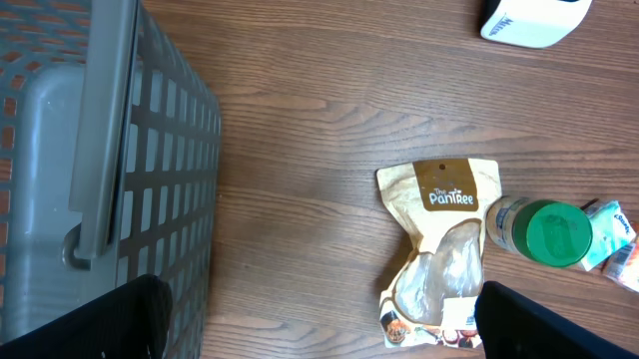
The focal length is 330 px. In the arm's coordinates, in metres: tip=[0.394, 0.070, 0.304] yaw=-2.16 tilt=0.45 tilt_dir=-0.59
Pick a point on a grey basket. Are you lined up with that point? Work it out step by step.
Grey basket: at (110, 115)
Going straight down, the gripper lands at: (319, 205)
Gap right in the image ≈ -0.086 m
Gap up in the image ≈ 0.059 m
Image right, in the arm's axes = (cos(yaw), sin(yaw)) = (cos(-2.16), sin(-2.16)) = (-0.556, -0.831)
Image up, in the arm's axes = (-sin(yaw), cos(yaw)) = (0.831, -0.556)
Move = gap right * image right + gap up * image up = -0.086 * (-0.556, -0.831) + 0.059 * (0.831, -0.556) = (0.097, 0.039) m
Goal = tip + move = (0.394, 0.070) + (0.097, 0.039) = (0.491, 0.109) m
Length of the move = sqrt(0.097^2 + 0.039^2) = 0.105 m
Lined up (within 0.02 m)? 0.105 >= 0.02, so no
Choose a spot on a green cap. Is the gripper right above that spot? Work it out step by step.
Green cap: at (551, 225)
Going straight down, the gripper lands at: (319, 205)
Gap right in the image ≈ 0.232 m
Gap up in the image ≈ -0.012 m
Image right, in the arm's axes = (cos(yaw), sin(yaw)) = (cos(-2.16), sin(-2.16)) = (-0.556, -0.831)
Image up, in the arm's axes = (-sin(yaw), cos(yaw)) = (0.831, -0.556)
Move = gap right * image right + gap up * image up = 0.232 * (-0.556, -0.831) + (-0.012) * (0.831, -0.556) = (-0.139, -0.186) m
Goal = tip + move = (0.394, 0.070) + (-0.139, -0.186) = (0.255, -0.116) m
Length of the move = sqrt((-0.139)^2 + (-0.186)^2) = 0.232 m
Lined up (within 0.02 m)? 0.232 >= 0.02, so no
